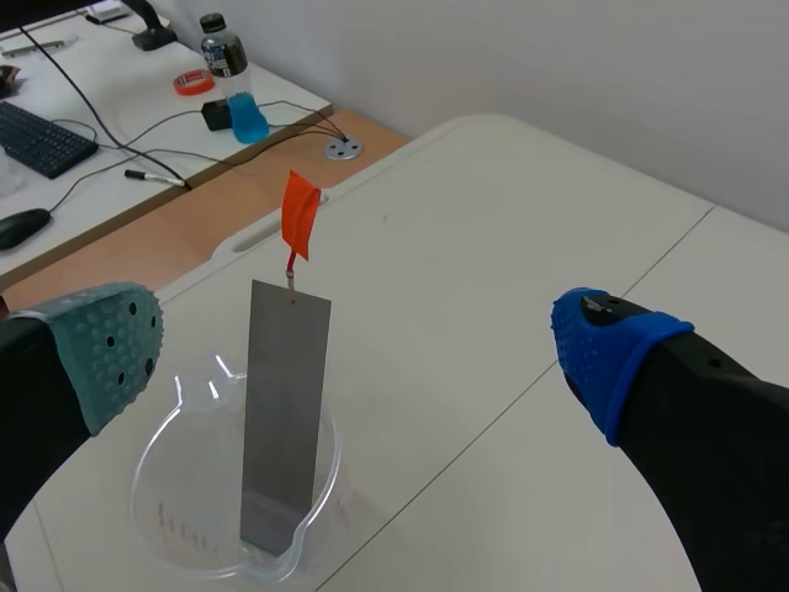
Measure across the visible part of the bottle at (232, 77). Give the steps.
Real span ≈ 6.0 cm
Endpoints: (218, 82), (249, 72)
Span in pixels = √((249 - 218)² + (82 - 72)²) = 33 px
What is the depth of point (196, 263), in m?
0.745
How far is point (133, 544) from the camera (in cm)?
27.7
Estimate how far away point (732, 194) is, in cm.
52.8
